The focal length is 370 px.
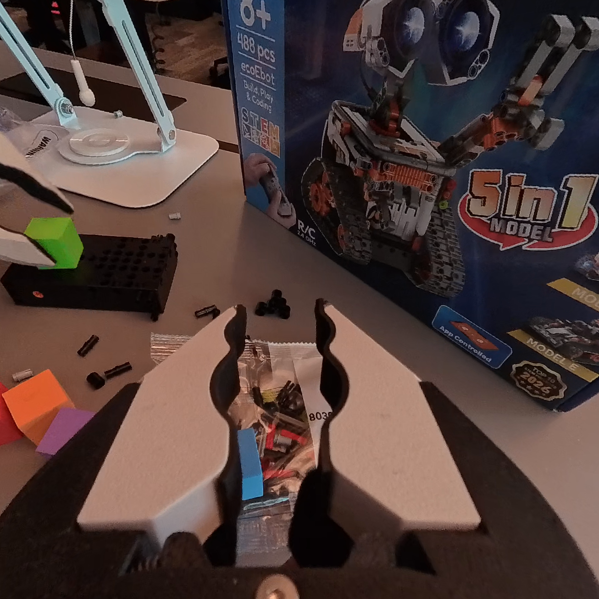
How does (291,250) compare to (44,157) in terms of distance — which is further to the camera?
(44,157)

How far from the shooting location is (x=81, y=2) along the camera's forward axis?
2092 millimetres

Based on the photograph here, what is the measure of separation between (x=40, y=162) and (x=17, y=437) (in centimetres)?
31.6

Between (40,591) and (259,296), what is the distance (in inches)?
9.74

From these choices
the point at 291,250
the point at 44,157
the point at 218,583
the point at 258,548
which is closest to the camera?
the point at 218,583

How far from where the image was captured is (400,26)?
0.645 feet

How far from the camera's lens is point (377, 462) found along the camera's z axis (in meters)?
0.07

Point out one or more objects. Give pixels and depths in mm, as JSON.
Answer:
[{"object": "block", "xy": [117, 269], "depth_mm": 261}, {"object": "large kit box", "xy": [484, 141], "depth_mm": 192}, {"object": "cube", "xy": [58, 238], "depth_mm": 236}]

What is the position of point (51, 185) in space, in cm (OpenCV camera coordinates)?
(-16.5, -7.2, 24.6)

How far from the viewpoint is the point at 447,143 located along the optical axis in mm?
205

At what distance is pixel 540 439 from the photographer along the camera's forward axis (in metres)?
0.23

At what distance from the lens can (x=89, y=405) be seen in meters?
0.21

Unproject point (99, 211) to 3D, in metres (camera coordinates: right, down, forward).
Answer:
(-0.189, -0.079, 0.349)

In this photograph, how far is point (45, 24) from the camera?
2345 millimetres

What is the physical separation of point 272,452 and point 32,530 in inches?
6.01

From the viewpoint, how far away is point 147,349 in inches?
9.57

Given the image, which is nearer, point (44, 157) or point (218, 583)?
point (218, 583)

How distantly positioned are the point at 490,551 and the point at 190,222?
1.119ft
